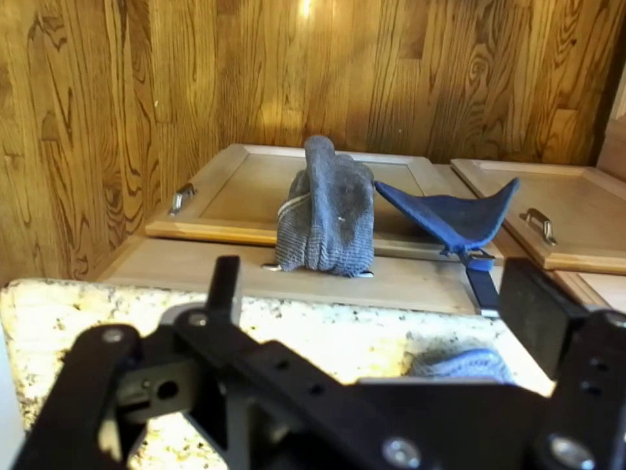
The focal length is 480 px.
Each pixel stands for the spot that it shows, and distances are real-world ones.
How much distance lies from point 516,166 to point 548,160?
225 mm

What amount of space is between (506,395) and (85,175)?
149.8 cm

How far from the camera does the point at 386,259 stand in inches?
23.45

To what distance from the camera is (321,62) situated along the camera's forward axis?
1239mm

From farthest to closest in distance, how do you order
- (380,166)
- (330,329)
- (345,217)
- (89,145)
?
(89,145) → (380,166) → (345,217) → (330,329)

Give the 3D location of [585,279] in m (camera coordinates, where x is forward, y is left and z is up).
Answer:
(0.587, -0.320, -0.053)

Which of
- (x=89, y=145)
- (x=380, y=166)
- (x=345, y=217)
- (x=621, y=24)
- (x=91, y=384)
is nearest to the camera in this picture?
(x=91, y=384)

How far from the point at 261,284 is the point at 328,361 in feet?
0.363

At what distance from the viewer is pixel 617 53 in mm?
1197

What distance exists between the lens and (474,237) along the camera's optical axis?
59.1 centimetres

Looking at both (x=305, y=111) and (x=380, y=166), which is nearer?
(x=380, y=166)

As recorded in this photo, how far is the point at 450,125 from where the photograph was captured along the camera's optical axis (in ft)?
4.192

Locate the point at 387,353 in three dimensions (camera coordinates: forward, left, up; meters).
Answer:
(0.443, -0.068, -0.108)

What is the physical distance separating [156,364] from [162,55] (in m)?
1.305

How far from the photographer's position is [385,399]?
92 millimetres

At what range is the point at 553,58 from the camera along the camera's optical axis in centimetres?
120.7

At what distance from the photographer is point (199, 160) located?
1.354 metres

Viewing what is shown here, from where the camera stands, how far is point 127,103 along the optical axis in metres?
1.306

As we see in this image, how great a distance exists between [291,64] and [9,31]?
2.536 ft

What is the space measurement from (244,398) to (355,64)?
1243 mm

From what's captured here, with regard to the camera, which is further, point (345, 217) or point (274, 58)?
point (274, 58)

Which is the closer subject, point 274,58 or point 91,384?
point 91,384

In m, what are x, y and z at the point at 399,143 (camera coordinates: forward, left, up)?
(1.302, -0.230, 0.244)
